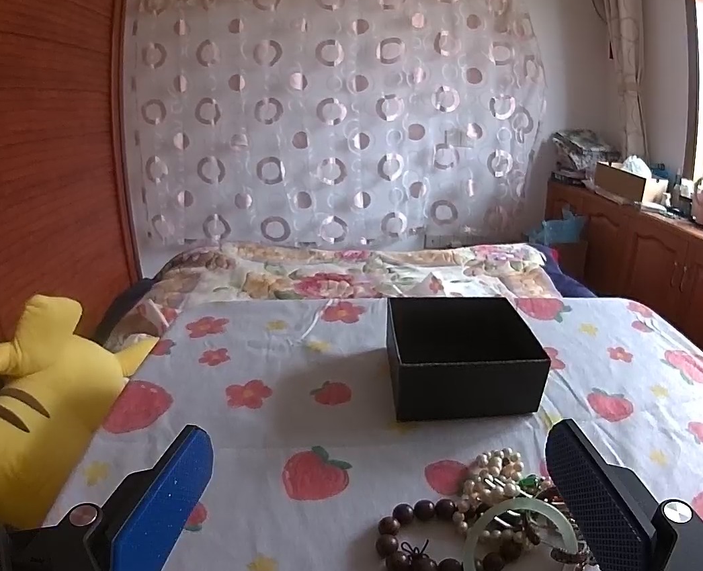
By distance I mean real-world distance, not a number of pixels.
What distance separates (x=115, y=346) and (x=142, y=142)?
1.566 metres

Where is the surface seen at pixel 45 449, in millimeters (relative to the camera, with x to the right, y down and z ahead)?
(-441, 220, 433)

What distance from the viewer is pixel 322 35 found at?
185.7 cm

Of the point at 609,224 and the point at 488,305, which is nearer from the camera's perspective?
the point at 488,305

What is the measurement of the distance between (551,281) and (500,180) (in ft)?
3.594

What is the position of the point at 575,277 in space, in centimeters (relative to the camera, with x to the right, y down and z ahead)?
(114.9, -5.6, 191.0)

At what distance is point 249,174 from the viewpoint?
6.901ft

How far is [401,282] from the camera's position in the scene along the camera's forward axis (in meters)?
1.314

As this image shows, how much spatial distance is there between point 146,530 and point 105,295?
123.2 cm

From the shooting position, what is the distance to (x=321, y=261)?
1486mm

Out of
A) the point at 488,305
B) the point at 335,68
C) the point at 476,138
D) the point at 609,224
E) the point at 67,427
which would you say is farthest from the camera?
the point at 476,138

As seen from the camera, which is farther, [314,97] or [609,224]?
[314,97]

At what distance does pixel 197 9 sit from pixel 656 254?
2.507 metres

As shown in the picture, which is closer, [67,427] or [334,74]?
[67,427]

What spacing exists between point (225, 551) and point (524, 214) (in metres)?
2.418

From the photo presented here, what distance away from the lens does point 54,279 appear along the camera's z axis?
81.9cm

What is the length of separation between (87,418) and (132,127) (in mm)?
1931

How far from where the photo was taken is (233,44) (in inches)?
72.07

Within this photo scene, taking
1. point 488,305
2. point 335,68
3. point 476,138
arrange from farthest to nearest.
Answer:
1. point 476,138
2. point 335,68
3. point 488,305

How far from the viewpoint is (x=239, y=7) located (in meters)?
1.756

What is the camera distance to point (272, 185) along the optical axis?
2140 mm

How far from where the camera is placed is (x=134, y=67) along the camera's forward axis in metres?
1.802

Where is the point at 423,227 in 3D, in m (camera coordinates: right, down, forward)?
(0.400, -0.329, 2.294)
